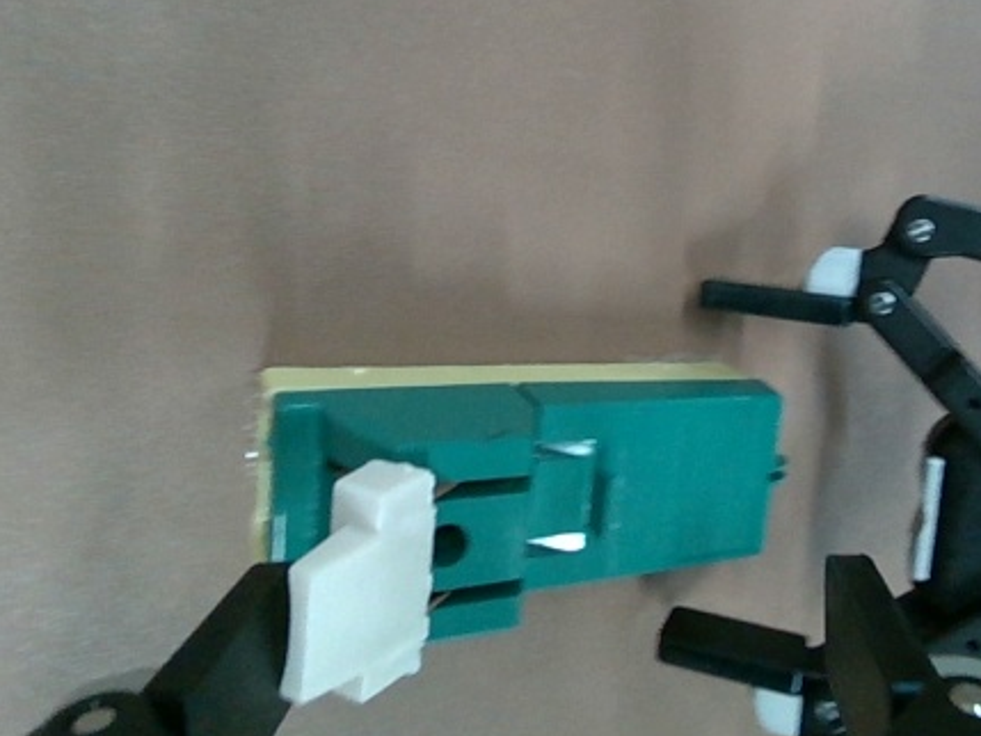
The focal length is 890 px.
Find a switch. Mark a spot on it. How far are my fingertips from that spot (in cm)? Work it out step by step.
Where the fingertips would meet: pixel (566, 572), depth ≈ 16.4 cm
Switch: pixel (641, 465), depth ≈ 20.3 cm
Forward = object depth - fingertip depth = 20.3 - 16.4 = 3.9 cm
Right of the fingertips ≈ 1.5 cm
Down from the fingertips ≈ -1.1 cm
Distance = √(forward² + right² + down²) = √(3.9² + 1.5² + (-1.1)²) = 4.3 cm
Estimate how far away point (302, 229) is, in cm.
19.1
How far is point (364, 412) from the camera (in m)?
0.17
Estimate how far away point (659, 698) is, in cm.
25.4
